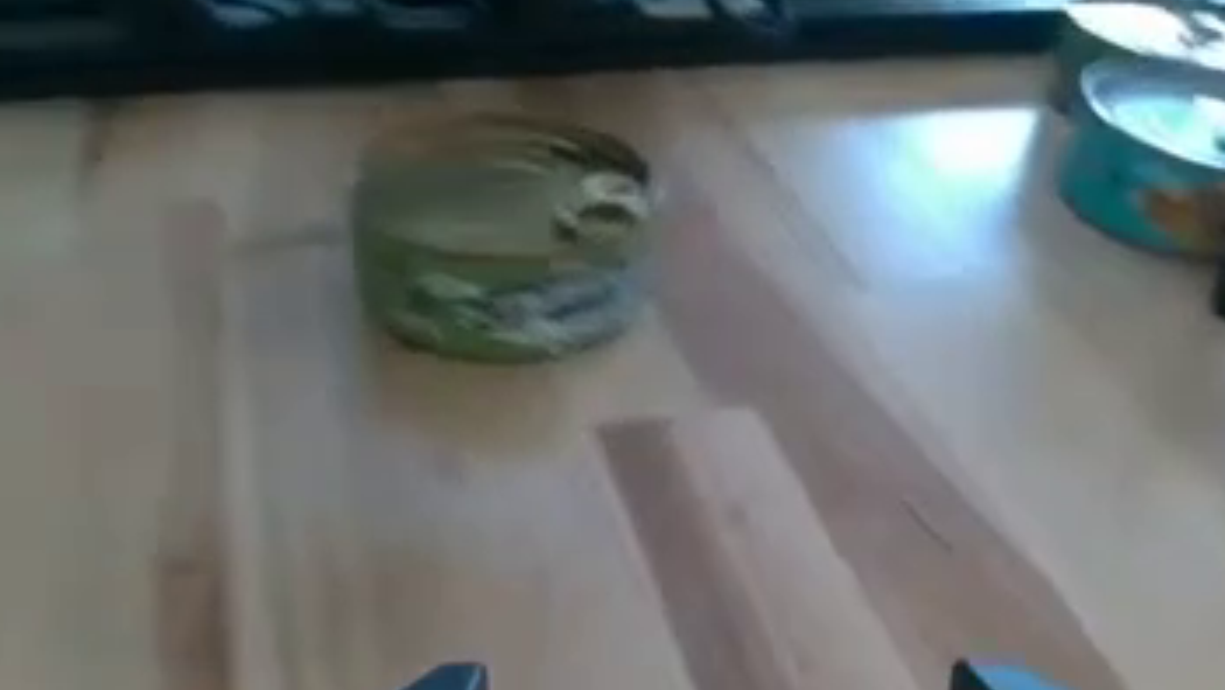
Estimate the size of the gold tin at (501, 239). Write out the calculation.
Real size ≈ 7.7 cm
Edge pixels: (355, 239), (645, 239)
Size in pixels = 645 - 355 = 290 px
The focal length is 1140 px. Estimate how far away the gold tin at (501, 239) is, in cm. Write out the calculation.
Distance from the camera = focal length * real size / size in pixels = 1140 * 7.7 / 290 = 30.3 cm
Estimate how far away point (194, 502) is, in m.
0.26
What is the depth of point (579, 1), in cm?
44.5
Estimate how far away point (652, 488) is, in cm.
27.0
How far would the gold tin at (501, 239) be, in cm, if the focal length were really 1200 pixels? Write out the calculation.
Distance from the camera = focal length * real size / size in pixels = 1200 * 7.7 / 290 = 31.9 cm
